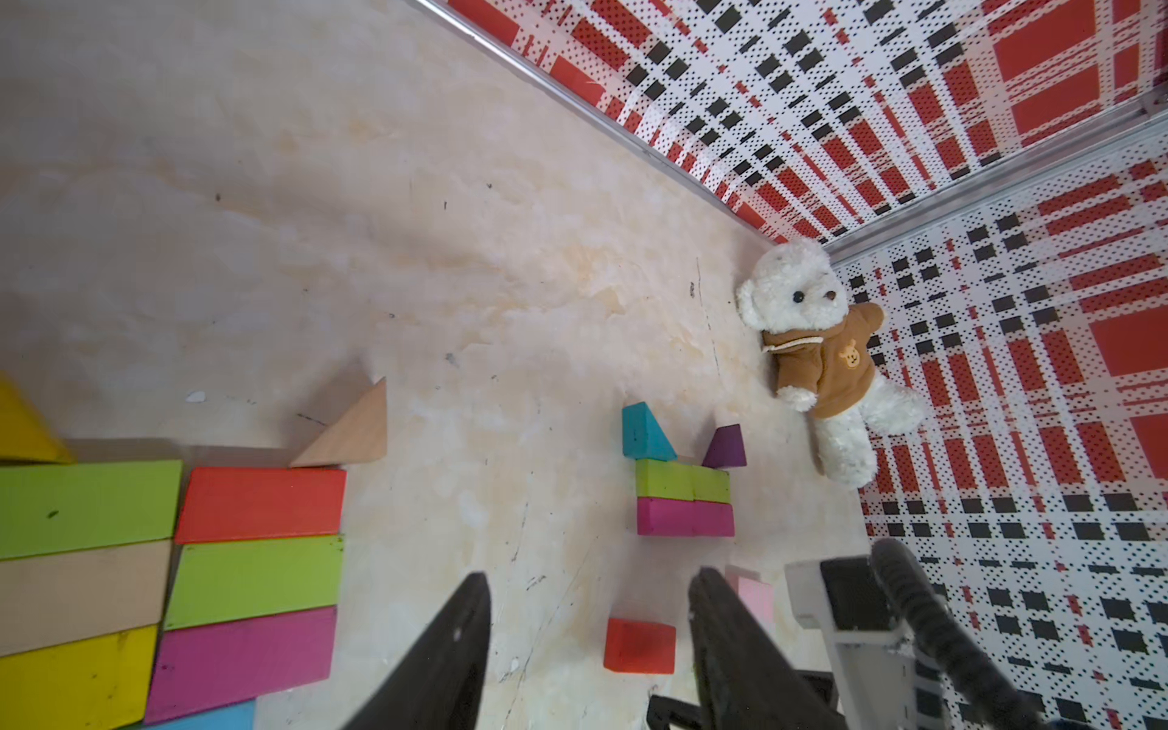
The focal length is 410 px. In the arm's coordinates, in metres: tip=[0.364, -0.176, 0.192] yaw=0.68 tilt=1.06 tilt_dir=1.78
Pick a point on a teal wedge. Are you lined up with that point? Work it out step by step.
Teal wedge: pixel (645, 432)
Going straight down, the gripper lands at: (383, 572)
Offset right in the picture ≈ 0.178 m
Offset up in the picture ≈ 0.095 m
Picture right, in the arm's axes = (cos(yaw), sin(yaw)) = (cos(0.68), sin(0.68)) = (0.778, 0.629)
Picture up, in the arm's axes = (-sin(yaw), cos(yaw)) = (-0.629, 0.778)
Move = offset right · picture right + offset up · picture up = 0.178 · (0.778, 0.629) + 0.095 · (-0.629, 0.778) = (0.079, 0.186) m
Target = tip + move = (0.364, -0.176) + (0.079, 0.186) = (0.443, 0.010) m
Distance to move = √(0.079² + 0.186²) = 0.202 m
Lined up (within 0.02 m)? 0.202 ≥ 0.02, so no
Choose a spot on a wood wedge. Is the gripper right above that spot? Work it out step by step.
Wood wedge: pixel (347, 429)
Going straight down, the gripper lands at: (383, 572)
Offset right in the picture ≈ -0.037 m
Offset up in the picture ≈ 0.061 m
Picture right, in the arm's axes = (cos(yaw), sin(yaw)) = (cos(0.68), sin(0.68)) = (0.778, 0.629)
Picture up, in the arm's axes = (-sin(yaw), cos(yaw)) = (-0.629, 0.778)
Move = offset right · picture right + offset up · picture up = -0.037 · (0.778, 0.629) + 0.061 · (-0.629, 0.778) = (-0.067, 0.024) m
Target = tip + move = (0.364, -0.176) + (-0.067, 0.024) = (0.297, -0.152) m
Distance to move = √((-0.067)² + 0.024²) = 0.071 m
Lined up (within 0.02 m)? 0.071 ≥ 0.02, so no
